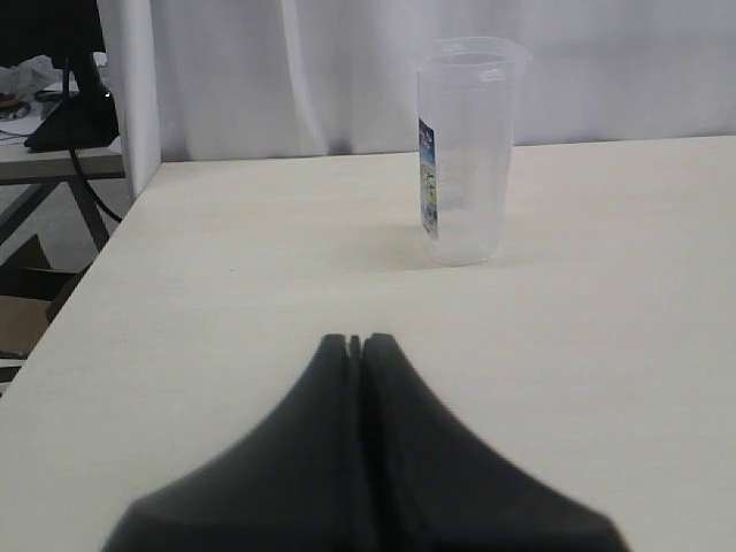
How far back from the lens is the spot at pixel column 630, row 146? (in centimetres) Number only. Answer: 65.9
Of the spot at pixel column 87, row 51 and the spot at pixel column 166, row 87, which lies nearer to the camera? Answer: spot at pixel column 166, row 87
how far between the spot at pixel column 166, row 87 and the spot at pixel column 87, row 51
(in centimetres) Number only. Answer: 19.5
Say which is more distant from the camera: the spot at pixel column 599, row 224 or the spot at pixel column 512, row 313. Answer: spot at pixel column 599, row 224
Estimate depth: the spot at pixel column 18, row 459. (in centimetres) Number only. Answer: 33.4
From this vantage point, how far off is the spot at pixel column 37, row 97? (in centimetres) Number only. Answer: 94.4
